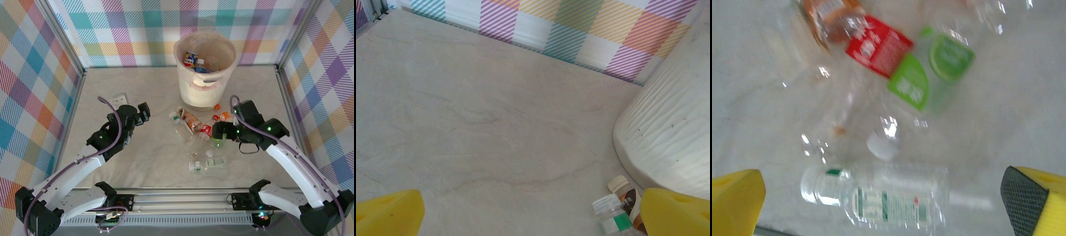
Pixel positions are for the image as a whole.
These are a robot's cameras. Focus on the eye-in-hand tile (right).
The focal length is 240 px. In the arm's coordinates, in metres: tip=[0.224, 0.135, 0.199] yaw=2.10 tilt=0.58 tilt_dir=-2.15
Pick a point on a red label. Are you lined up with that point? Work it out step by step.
Red label: at (878, 47)
Going straight down, the gripper lands at: (928, 129)
Gap right in the image ~ -0.040 m
Gap up in the image ~ 0.085 m
Image right, in the arm's axes = (cos(yaw), sin(yaw)) = (cos(2.10), sin(2.10)) = (-0.505, 0.863)
Image up, in the arm's axes = (-sin(yaw), cos(yaw)) = (-0.863, -0.505)
Move = gap right * image right + gap up * image up = -0.040 * (-0.505, 0.863) + 0.085 * (-0.863, -0.505) = (-0.053, -0.077) m
Target = tip + move = (0.224, 0.135) + (-0.053, -0.077) = (0.171, 0.058) m
Distance to move = sqrt((-0.053)**2 + (-0.077)**2) = 0.093 m
Lined up (within 0.02 m)? 0.093 >= 0.02, so no
